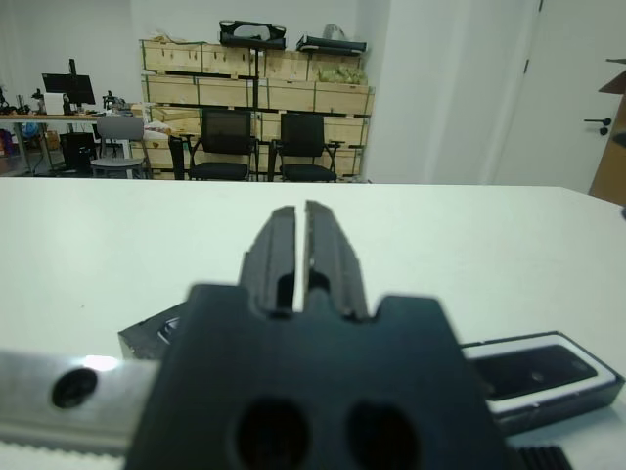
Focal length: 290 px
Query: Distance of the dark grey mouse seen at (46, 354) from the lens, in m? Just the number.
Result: Dark grey mouse not found.
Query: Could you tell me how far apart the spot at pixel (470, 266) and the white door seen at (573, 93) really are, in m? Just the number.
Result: 2.67
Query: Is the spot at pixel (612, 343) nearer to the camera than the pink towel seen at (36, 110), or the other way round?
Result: Can't see any pink towel.
